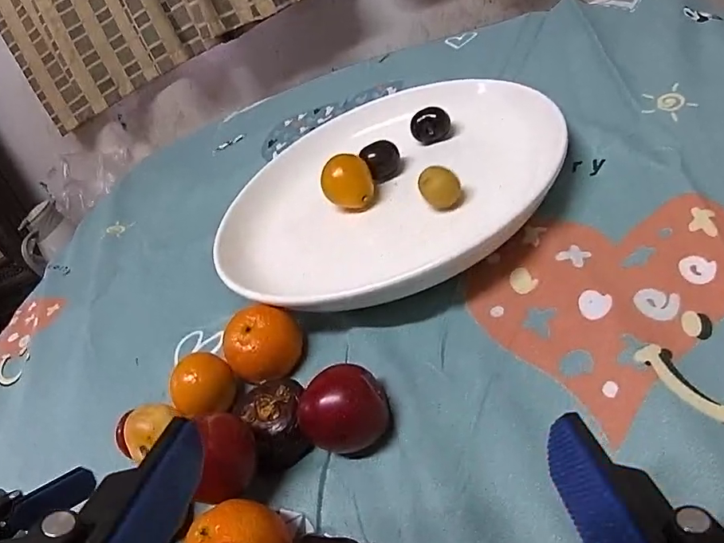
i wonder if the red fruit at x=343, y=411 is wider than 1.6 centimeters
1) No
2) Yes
2

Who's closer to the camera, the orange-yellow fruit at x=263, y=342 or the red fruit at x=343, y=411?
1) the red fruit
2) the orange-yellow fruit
1

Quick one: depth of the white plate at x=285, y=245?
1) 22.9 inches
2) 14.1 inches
2

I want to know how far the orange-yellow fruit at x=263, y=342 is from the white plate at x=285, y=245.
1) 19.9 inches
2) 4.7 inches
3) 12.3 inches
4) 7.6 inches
2

